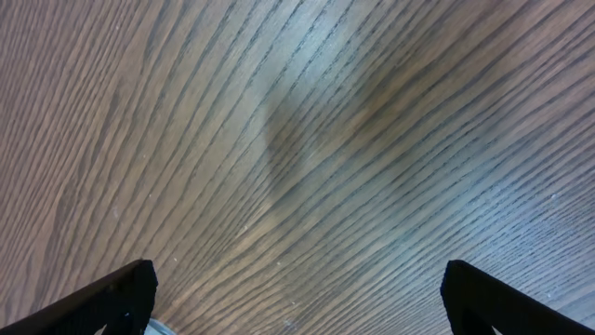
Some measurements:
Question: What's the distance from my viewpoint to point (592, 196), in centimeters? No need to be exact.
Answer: 15 cm

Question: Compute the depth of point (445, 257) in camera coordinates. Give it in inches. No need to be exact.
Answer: 7 in

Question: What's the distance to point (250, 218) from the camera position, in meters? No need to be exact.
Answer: 0.20 m

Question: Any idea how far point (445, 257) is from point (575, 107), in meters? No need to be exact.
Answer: 0.10 m

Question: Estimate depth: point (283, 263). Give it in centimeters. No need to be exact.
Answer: 21 cm

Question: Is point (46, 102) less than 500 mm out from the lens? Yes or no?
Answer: Yes

